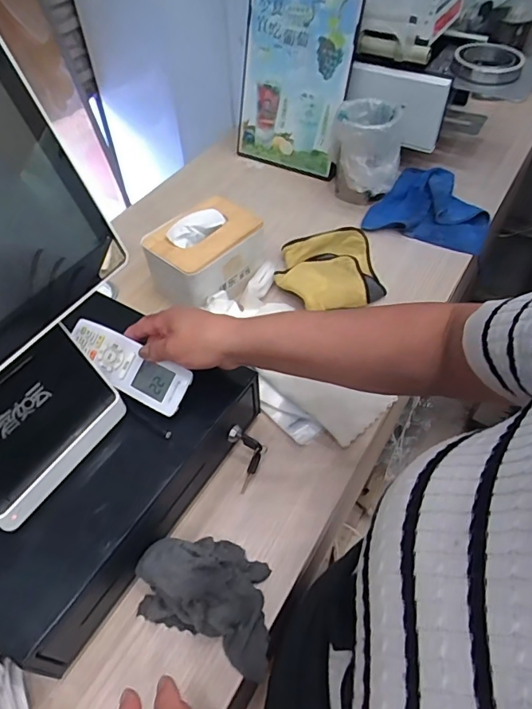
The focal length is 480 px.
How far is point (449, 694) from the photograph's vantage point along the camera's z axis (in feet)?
0.699

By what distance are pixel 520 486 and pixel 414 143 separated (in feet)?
2.646

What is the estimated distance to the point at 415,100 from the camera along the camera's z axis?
0.827 meters

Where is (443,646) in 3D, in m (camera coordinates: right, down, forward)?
(0.083, 0.137, 0.226)

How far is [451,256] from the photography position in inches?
31.60

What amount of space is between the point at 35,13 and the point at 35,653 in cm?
166.3

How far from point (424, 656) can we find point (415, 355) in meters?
0.258

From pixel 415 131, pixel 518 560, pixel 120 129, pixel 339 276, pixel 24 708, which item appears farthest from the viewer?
pixel 120 129

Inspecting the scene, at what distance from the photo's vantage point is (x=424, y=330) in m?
0.429

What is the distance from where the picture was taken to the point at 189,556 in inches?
17.28

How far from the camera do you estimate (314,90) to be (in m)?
0.883

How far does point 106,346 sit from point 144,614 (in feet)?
0.907

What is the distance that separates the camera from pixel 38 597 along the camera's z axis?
0.395 metres

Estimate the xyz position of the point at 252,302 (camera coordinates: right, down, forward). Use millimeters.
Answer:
(-20, -78, 723)

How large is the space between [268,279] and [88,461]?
39.5 centimetres

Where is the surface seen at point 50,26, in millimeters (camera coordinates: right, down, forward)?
(-656, -998, 1467)

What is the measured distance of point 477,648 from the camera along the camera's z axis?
8.43 inches

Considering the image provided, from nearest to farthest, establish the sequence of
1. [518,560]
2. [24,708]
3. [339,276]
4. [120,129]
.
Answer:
[518,560] < [24,708] < [339,276] < [120,129]

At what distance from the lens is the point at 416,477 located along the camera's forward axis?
29.5 centimetres

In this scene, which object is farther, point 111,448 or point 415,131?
point 415,131

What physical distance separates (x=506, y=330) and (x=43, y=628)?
424mm

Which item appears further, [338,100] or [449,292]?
[338,100]

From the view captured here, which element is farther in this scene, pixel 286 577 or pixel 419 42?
pixel 419 42
